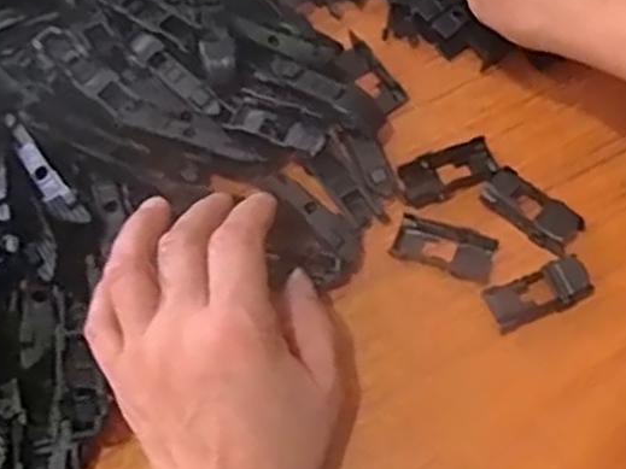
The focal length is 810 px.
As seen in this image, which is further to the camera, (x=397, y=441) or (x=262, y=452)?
(x=397, y=441)

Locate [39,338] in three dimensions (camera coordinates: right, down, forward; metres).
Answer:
(-0.120, 0.047, 0.398)

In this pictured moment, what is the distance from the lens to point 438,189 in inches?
17.08

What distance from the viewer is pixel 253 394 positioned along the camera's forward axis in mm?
340

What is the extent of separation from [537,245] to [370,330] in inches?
3.83

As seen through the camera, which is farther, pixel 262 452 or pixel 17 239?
pixel 17 239

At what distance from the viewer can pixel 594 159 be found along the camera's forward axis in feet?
1.420

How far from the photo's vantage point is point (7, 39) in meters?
0.478

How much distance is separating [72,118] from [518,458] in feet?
0.935

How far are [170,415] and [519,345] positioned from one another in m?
0.165

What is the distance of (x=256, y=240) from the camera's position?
0.361m

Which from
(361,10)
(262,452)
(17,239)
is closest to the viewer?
(262,452)

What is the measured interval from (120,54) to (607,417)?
317 mm

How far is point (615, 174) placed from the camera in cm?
42.8

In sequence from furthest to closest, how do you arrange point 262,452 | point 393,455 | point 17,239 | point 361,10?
point 361,10 > point 17,239 > point 393,455 > point 262,452

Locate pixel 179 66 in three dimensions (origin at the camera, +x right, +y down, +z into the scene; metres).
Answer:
(-0.069, -0.090, 0.461)

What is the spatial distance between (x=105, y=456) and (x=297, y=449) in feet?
0.349

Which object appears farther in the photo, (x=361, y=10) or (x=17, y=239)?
(x=361, y=10)

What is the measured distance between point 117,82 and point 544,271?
0.246 m

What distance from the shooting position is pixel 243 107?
0.457 meters

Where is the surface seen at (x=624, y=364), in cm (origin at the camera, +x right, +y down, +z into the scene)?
(15.4, 6.5, 38.2)

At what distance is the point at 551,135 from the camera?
1.457ft

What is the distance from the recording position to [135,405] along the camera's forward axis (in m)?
0.360
